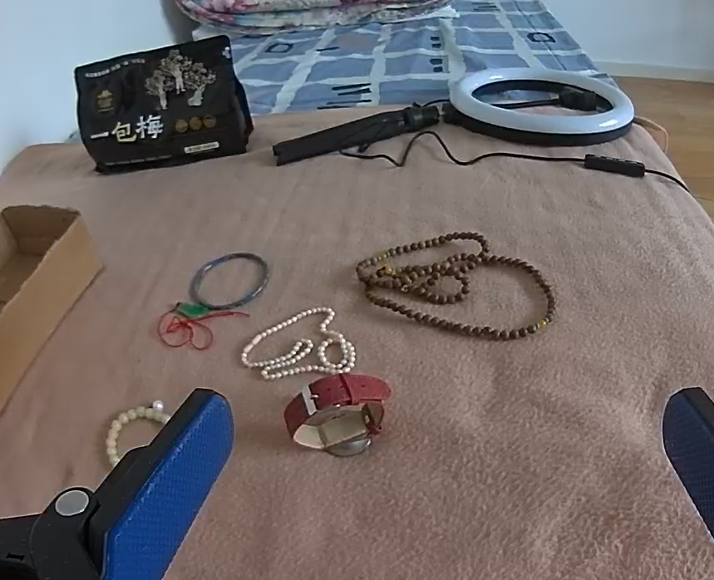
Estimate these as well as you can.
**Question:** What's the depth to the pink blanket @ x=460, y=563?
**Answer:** approx. 23.3 cm

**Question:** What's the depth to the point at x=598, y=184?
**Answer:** approx. 46.5 cm

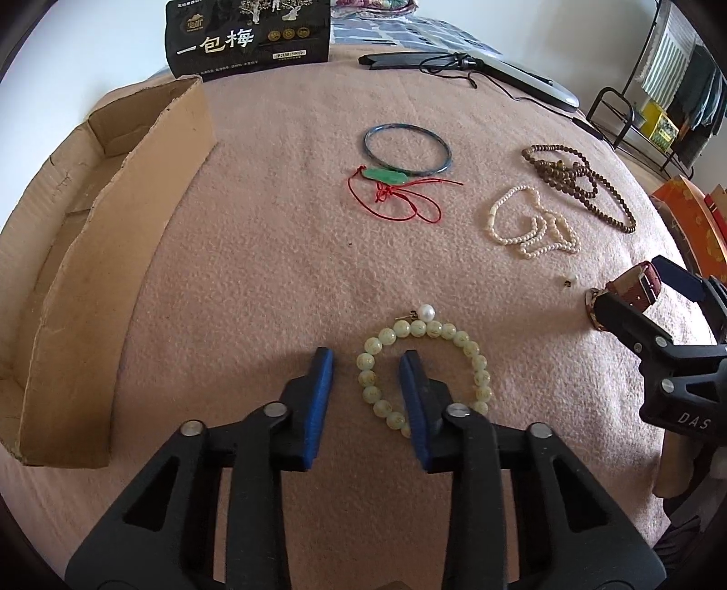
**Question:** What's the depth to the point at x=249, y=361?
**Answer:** approx. 11.3 cm

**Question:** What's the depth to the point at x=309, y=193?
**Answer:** approx. 16.0 cm

